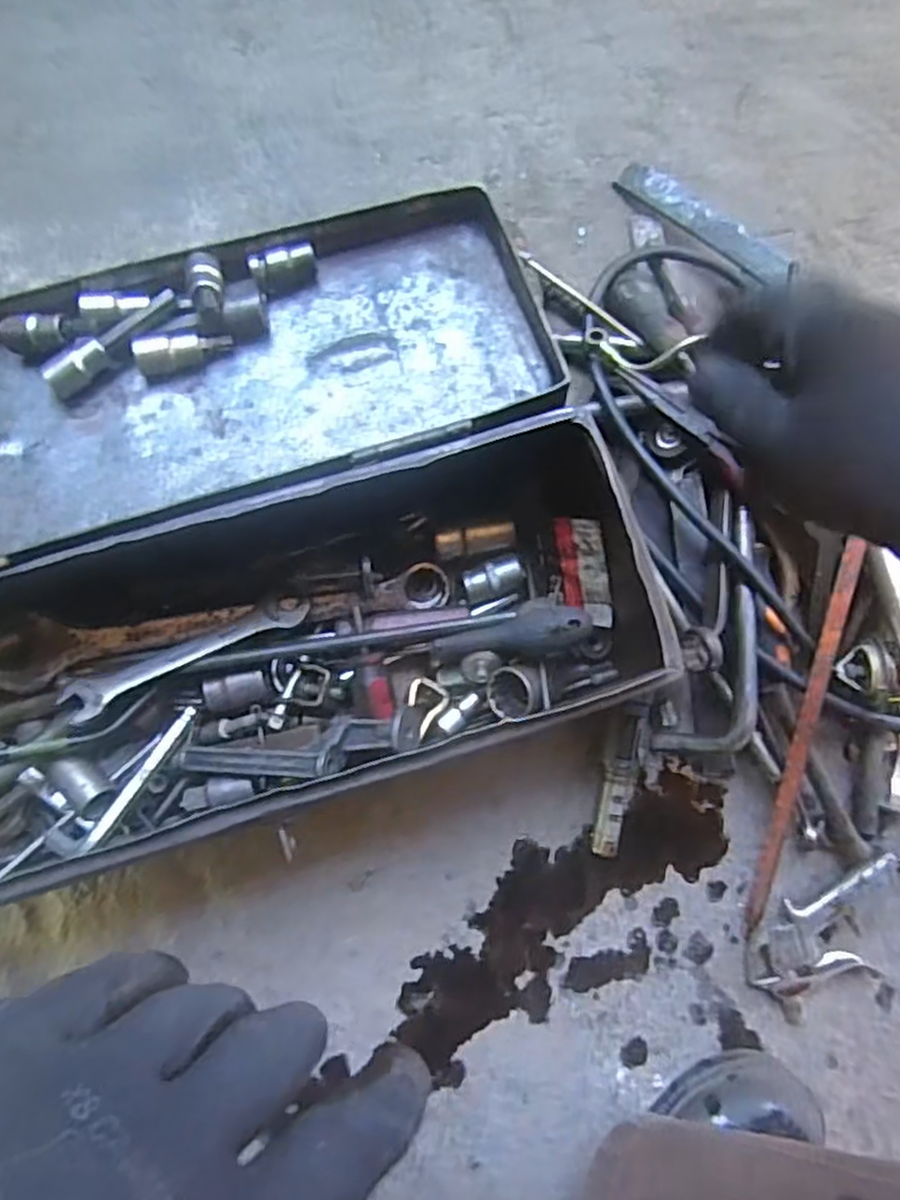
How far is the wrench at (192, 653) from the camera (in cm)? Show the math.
Edge pixels: (72, 716), (309, 606)
Real size parallel to the image plane ~ 15.8 cm
Size in pixels = sqrt((309 - 72)**2 + (716 - 606)**2) = 261 px
Focal length ~ 740 px
Depth = focal length * real size / size in pixels = 740 * 15.8 / 261 = 44.8 cm
